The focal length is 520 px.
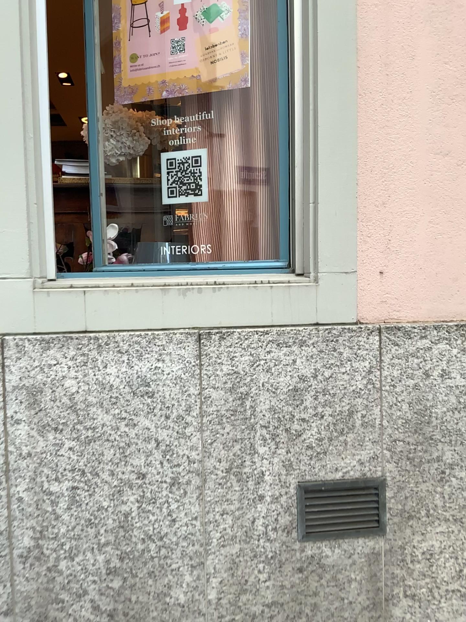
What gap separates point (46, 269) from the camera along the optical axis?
1.72 meters

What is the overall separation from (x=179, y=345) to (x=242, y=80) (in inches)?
43.1

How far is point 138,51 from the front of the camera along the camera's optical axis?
2146 millimetres

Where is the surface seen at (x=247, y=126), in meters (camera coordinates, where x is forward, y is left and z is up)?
(2.23, -0.07, 0.76)

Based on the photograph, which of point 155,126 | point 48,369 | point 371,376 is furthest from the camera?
point 155,126

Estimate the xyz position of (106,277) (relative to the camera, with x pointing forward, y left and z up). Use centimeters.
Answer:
(175, 42, 9)

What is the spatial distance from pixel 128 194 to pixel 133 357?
1.04 m

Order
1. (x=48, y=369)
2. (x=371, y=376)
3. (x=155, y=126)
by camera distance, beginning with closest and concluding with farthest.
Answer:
(x=48, y=369) → (x=371, y=376) → (x=155, y=126)

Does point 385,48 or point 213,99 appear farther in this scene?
point 213,99

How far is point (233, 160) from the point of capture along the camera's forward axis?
220 centimetres

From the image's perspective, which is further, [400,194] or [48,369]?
[400,194]

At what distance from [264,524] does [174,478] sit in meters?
0.35

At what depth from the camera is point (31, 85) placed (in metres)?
1.69

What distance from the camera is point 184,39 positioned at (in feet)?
6.80

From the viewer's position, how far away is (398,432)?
1799mm

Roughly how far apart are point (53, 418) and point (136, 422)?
0.26 meters

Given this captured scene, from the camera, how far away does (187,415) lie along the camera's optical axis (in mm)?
1722

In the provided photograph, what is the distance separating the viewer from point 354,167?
5.78ft

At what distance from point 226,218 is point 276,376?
2.49ft

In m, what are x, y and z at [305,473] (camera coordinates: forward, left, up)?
(1.77, -0.25, -0.58)

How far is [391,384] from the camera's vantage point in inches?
70.5

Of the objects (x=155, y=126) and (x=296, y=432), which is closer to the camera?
(x=296, y=432)

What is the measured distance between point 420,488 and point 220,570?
75 centimetres
